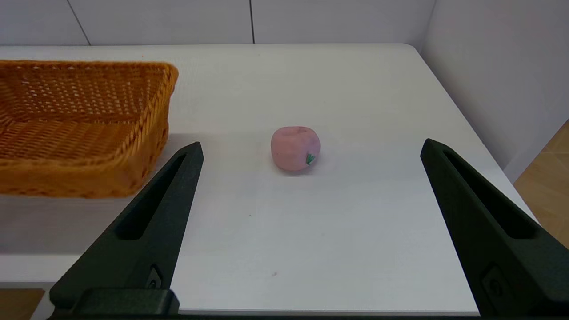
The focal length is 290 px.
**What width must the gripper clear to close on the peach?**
Roughly 6.4 cm.

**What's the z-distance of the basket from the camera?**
Roughly 32.9 cm.

